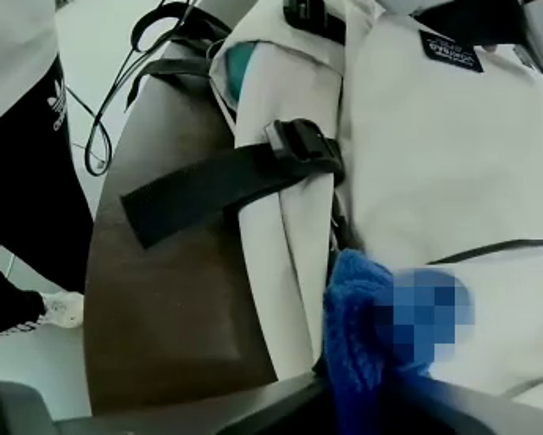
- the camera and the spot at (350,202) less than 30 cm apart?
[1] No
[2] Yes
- [2]
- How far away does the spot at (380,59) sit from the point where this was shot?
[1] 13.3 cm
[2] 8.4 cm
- [1]
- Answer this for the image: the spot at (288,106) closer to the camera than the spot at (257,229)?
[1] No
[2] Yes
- [1]
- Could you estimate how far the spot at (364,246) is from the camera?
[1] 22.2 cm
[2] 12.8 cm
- [2]
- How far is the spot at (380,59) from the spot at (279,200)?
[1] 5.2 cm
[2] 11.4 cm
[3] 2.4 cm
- [2]
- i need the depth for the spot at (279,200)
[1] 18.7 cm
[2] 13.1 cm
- [2]
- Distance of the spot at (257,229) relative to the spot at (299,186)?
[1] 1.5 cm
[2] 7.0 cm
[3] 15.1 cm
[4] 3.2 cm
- [4]
